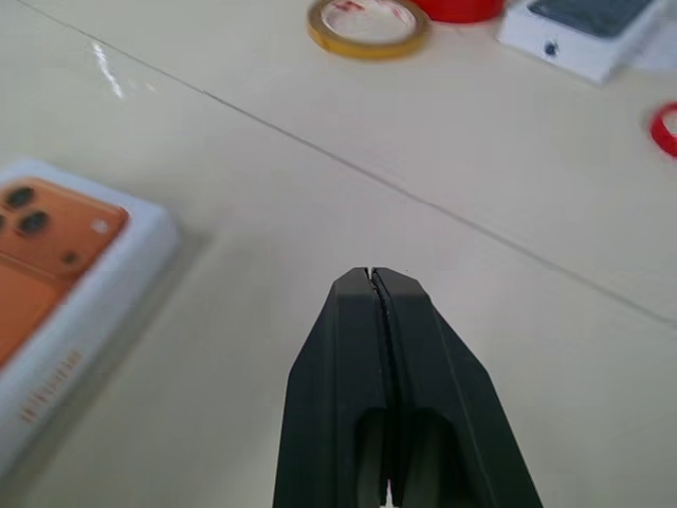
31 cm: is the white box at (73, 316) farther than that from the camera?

No

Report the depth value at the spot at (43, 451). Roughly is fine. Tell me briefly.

Around 17 cm.

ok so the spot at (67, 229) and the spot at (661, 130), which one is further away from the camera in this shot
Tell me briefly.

The spot at (661, 130), I'd say.

